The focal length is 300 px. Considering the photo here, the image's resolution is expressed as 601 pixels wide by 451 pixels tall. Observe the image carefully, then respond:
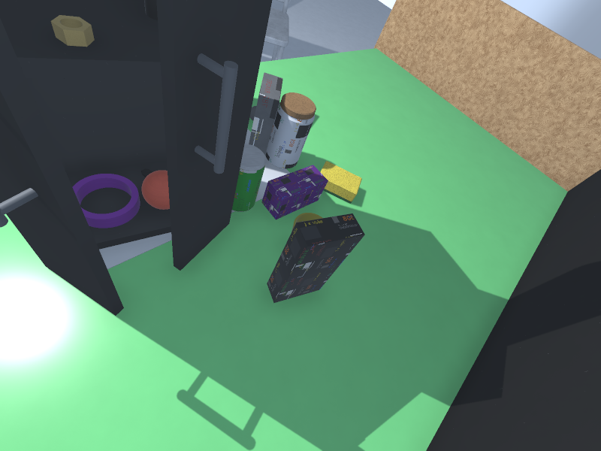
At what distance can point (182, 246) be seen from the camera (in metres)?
0.44

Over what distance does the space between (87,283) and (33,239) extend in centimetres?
7.8

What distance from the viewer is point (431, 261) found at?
2.220 feet

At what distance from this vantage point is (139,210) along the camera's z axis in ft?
1.68

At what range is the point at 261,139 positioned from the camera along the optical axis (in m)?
0.63

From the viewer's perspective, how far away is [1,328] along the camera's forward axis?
0.38 metres

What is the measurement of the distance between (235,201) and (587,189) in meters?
1.07

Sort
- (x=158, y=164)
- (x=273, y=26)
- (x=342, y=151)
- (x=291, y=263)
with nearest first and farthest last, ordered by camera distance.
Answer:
(x=291, y=263)
(x=158, y=164)
(x=342, y=151)
(x=273, y=26)

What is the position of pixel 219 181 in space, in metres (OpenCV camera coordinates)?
(-0.114, -0.062, 0.422)

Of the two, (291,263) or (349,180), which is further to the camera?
(349,180)

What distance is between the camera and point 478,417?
1.365ft

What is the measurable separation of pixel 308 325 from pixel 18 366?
1.251 ft

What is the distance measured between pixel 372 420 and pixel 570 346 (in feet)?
0.93

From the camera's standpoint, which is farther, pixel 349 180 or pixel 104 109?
pixel 349 180

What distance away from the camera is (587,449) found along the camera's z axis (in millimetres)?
265

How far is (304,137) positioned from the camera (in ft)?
2.12

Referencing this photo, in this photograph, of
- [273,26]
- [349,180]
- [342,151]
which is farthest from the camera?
[273,26]

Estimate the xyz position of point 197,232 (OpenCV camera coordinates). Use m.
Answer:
(-0.157, 0.011, 0.460)

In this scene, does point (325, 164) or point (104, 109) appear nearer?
point (104, 109)

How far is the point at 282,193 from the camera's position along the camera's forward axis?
0.57 meters

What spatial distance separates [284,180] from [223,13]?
36.0cm

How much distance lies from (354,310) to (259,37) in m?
0.44

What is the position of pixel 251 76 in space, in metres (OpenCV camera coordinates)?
(-0.055, -0.166, 0.334)
